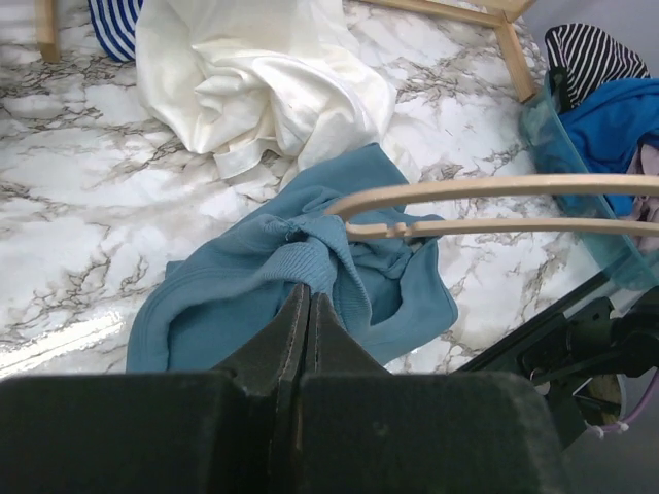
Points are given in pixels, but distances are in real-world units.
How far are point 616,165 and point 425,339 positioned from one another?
374 millimetres

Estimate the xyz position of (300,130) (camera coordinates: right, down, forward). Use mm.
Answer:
(-28, -105, 347)

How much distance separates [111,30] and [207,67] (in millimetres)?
105

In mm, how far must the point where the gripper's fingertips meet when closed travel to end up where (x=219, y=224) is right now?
239

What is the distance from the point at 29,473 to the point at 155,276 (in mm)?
325

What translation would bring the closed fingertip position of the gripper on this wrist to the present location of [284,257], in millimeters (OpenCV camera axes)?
(-12, -17, 6)

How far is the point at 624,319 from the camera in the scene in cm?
41.6

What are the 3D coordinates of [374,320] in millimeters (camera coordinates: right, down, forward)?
(40, 66, 386)

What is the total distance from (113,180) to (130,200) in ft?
0.070

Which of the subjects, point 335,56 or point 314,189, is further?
point 335,56

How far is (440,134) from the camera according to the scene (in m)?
0.513

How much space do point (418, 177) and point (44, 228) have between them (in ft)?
1.195

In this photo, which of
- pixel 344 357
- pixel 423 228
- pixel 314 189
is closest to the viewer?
pixel 344 357

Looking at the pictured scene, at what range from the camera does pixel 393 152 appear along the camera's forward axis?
459 millimetres

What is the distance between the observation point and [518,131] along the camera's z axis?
1.909 ft

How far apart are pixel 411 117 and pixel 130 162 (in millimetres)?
326

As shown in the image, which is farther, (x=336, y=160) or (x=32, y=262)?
(x=336, y=160)

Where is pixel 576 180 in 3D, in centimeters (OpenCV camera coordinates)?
(13.6, -4.0, 22.3)

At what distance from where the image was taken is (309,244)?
0.524 feet

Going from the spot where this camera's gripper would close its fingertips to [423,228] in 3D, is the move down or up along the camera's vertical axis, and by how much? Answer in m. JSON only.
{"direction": "up", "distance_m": 0.036}

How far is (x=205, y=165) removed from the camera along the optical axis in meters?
0.373

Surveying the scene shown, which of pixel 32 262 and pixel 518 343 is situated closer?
pixel 32 262

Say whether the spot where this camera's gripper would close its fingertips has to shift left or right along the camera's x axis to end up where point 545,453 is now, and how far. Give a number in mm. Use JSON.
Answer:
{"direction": "right", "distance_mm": 23}

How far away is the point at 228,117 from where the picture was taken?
0.347 meters

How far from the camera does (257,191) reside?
38.8cm

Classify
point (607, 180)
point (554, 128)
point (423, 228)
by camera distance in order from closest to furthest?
point (607, 180) → point (423, 228) → point (554, 128)

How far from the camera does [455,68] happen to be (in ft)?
1.847
